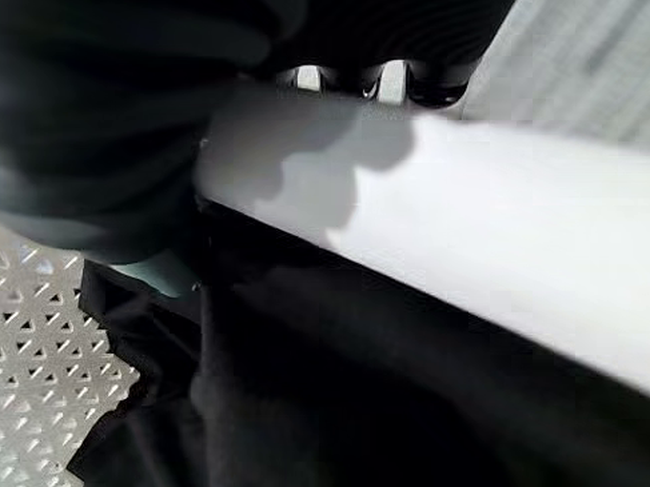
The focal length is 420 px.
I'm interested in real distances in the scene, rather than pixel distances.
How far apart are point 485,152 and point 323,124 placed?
1.09 inches

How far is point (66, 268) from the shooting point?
17.6 cm

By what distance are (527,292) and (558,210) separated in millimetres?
13

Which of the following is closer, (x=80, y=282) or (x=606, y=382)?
(x=606, y=382)

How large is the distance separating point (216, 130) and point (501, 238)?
57 mm

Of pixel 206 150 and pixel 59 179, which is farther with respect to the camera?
pixel 206 150

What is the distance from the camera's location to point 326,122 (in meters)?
0.08

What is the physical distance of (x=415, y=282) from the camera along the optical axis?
7.4 centimetres

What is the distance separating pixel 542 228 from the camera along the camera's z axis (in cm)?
6.4

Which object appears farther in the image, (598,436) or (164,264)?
(164,264)

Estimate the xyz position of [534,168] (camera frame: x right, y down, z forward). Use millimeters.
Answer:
(31, -11, 67)

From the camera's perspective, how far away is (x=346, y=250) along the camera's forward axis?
79 millimetres

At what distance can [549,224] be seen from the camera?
0.211 feet

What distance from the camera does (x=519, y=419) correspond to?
0.07 m

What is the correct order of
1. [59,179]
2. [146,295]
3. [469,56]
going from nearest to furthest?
[59,179], [469,56], [146,295]

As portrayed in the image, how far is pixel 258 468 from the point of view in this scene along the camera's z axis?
0.07m

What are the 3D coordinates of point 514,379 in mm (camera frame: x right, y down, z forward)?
(33, 24, 74)

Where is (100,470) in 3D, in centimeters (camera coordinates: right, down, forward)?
(-11.2, 11.3, 19.4)

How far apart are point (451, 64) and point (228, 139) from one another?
0.04 metres

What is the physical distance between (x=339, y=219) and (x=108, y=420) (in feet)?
0.63

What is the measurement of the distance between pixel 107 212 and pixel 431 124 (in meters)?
0.06

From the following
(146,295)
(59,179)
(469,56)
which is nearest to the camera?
(59,179)

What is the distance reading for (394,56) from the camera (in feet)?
0.26
